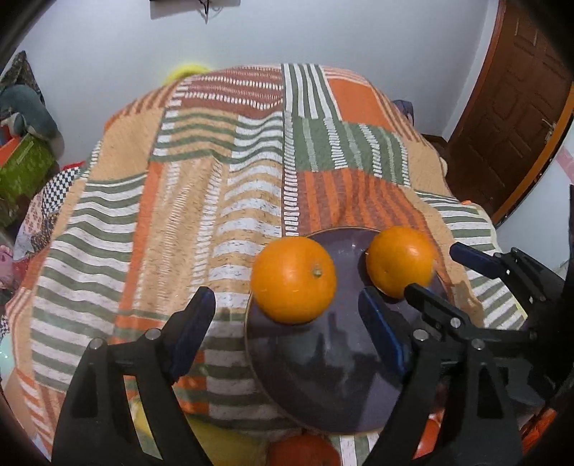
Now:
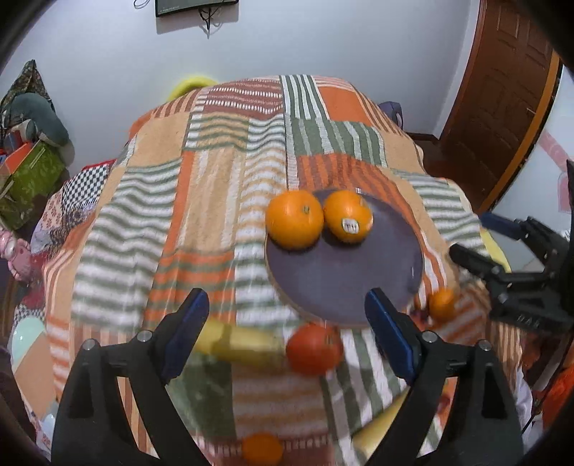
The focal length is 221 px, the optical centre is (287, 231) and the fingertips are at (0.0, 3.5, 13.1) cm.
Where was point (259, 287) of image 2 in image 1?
[238, 377]
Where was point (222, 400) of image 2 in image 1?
out of view
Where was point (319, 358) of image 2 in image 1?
out of view
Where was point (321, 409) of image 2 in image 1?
out of view
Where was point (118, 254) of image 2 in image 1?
[71, 307]
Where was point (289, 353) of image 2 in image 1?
[274, 462]
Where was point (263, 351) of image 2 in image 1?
[242, 461]
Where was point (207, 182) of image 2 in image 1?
[174, 209]
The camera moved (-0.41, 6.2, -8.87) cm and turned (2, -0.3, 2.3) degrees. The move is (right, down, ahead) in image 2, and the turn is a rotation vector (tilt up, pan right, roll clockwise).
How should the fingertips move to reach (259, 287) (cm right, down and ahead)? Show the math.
Same point in image 1: (238, 377)
Lens distortion: too large to triangulate
Estimated depth ≈ 22.7 cm
Right of the camera ≈ -3.0 cm
Down from the camera ≈ 5.9 cm
Offset = (right, down, depth) - fingertips = (-3.0, 5.9, 22.7) - (0.0, 3.5, 13.1) = (-3.0, 2.4, 9.6) cm
Would the fingertips close on that exact spot? no
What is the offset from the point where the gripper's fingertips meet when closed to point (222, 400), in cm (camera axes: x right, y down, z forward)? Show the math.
Same point in image 1: out of view, so can't triangulate
Estimated depth ≈ 15.2 cm
Right of the camera ≈ -6.0 cm
Down from the camera ≈ 15.6 cm
Offset = (right, down, depth) - fingertips = (-6.0, 15.6, 15.2) - (0.0, 3.5, 13.1) = (-6.0, 12.1, 2.1) cm
Would the fingertips close on that exact spot? no
